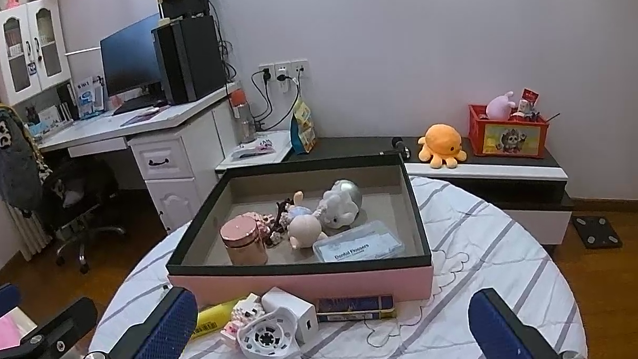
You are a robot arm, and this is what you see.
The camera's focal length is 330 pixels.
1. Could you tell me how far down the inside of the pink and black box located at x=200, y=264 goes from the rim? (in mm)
51 mm
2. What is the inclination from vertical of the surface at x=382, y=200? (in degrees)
87 degrees
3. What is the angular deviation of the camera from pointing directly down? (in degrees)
63 degrees
